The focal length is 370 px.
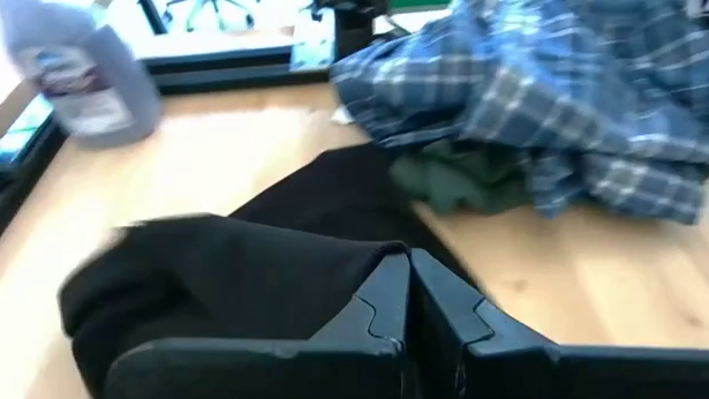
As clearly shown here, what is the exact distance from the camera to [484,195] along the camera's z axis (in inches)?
13.13

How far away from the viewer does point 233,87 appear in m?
0.497

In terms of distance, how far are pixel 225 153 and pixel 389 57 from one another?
0.681 ft

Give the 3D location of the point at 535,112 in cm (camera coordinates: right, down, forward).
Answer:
(13.5, -6.5, 27.6)

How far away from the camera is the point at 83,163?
0.420m

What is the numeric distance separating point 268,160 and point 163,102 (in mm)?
199

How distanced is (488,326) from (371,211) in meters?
0.284

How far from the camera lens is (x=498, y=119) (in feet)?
0.942

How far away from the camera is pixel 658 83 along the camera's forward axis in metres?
0.300

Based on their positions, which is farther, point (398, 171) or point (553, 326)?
point (398, 171)

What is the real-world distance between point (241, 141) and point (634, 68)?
385 mm

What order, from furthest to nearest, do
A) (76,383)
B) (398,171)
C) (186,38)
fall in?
(186,38)
(398,171)
(76,383)

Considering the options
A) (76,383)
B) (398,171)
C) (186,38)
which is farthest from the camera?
(186,38)

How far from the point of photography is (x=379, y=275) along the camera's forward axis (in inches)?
3.30

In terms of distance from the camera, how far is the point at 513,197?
0.336m

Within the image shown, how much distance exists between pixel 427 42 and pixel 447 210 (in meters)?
0.146

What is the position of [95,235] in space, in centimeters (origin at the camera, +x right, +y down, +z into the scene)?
(-24.4, 3.4, 35.1)

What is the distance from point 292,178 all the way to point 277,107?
0.430 feet

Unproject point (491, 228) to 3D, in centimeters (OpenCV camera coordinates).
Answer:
(12.1, 2.6, 32.7)

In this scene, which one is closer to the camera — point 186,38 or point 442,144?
point 442,144

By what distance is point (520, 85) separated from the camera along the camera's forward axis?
27.3 centimetres

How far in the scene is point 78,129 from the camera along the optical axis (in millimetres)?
417
